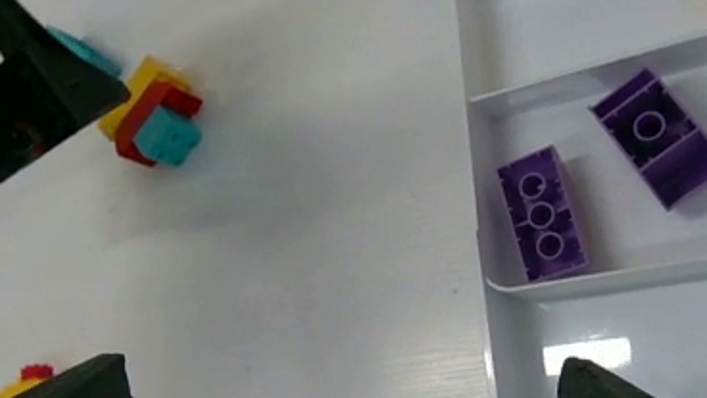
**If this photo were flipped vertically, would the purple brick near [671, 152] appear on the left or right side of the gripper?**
Right.

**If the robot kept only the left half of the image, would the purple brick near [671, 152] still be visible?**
No.

